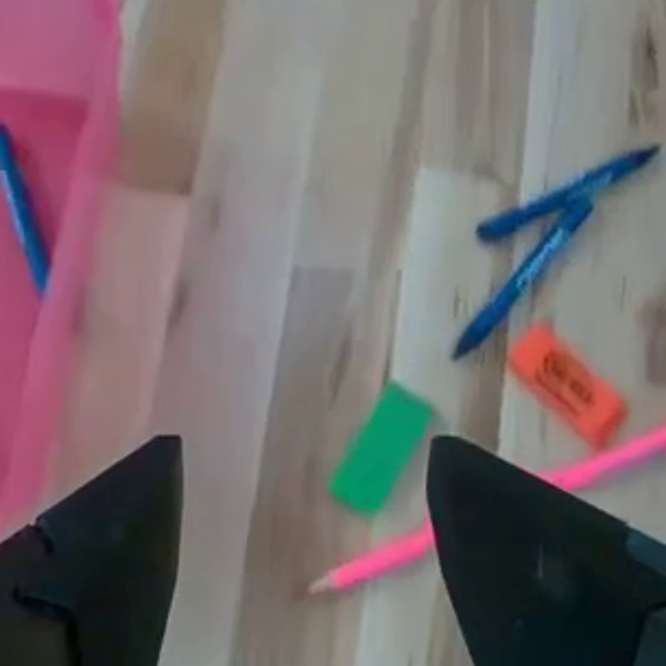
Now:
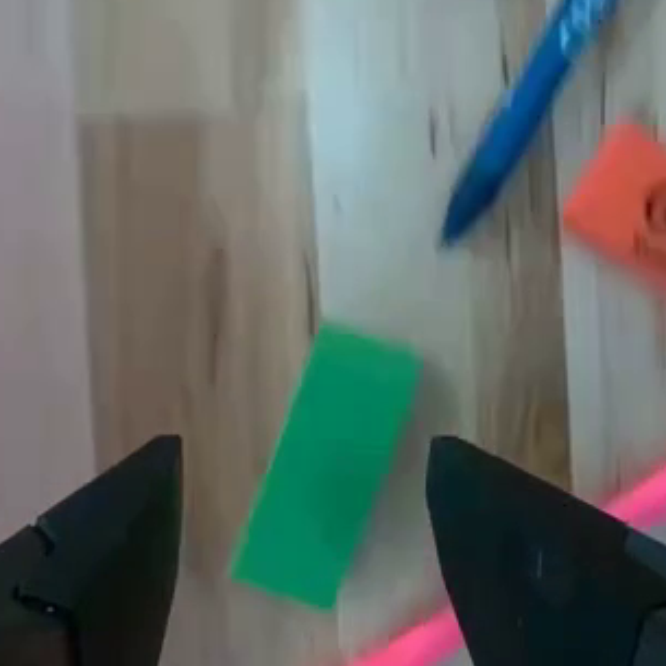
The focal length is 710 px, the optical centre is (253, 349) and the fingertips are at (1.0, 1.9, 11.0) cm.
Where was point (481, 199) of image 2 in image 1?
[473, 342]
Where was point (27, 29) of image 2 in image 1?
[278, 216]
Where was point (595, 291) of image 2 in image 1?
[516, 393]
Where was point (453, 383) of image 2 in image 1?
[446, 422]
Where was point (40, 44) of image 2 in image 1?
[283, 224]
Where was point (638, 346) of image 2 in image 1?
[532, 423]
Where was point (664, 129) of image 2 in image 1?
[557, 331]
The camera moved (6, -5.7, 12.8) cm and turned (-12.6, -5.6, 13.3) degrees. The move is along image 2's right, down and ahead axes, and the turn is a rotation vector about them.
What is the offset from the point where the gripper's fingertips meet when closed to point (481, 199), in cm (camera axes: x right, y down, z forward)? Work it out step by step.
Match in image 1: (473, 342)
Lens distortion: small
With the camera's turn undone = (473, 342) rotated by (12.6, 5.6, -13.3) degrees = (534, 118)
Shift in y = 118 − 199 = -81 px
Pixels from centre = 118 − 349 = -231 px
Depth = (focal length × move down − pixels from centre × move ahead) ÷ shift = (710 × (-5.7) − (-231) × 12.8) ÷ (-81) = (-4047 − (-2956.8)) ÷ (-81) = -1090.2 ÷ (-81) = 13.5 cm
Right of the camera = (x − centre x) × depth ÷ focal length = (481 − 253) × 13.5 ÷ 710 = 4.3 cm
Down from the camera = (y − centre y) × depth ÷ focal length = (199 − 349) × 13.5 ÷ 710 = -2.9 cm
From the fingertips = (right, down, depth) − fingertips = (4.3, -2.9, 13.5) − (1.0, 1.9, 11.0) = (3.3, -4.8, 2.5) cm
If I closed now, would that point be between the fingertips? no
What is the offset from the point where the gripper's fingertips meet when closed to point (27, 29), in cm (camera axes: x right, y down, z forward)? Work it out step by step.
Match in image 1: (278, 216)
Lens distortion: small
With the camera's turn undone = (278, 216) rotated by (12.6, 5.6, -13.3) degrees = (299, 34)
Shift in x = 299 − 27 = 272 px
Pixels from centre = 299 − 253 = 46 px
Depth = (focal length × move right − pixels from centre × move ahead) ÷ shift = (710 × 6 − 46 × 12.8) ÷ 272 = (4260 − 588.8) ÷ 272 = 3671.2 ÷ 272 = 13.5 cm
Right of the camera = (x − centre x) × depth ÷ focal length = (27 − 253) × 13.5 ÷ 710 = -4.3 cm
Down from the camera = (y − centre y) × depth ÷ focal length = (29 − 349) × 13.5 ÷ 710 = -6.1 cm
From the fingertips = (right, down, depth) − fingertips = (-4.3, -6.1, 13.5) − (1.0, 1.9, 11.0) = (-5.3, -8.0, 2.5) cm
If I closed now, would that point be between the fingertips? no
